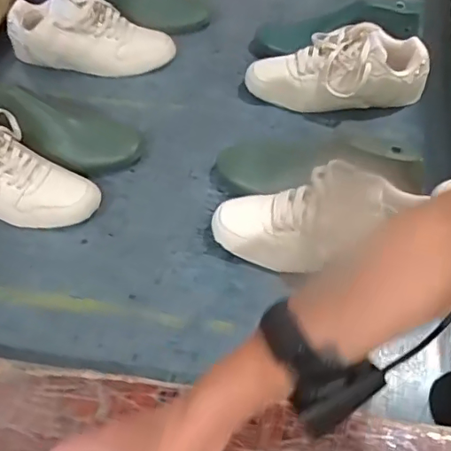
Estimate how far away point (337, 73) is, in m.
0.710
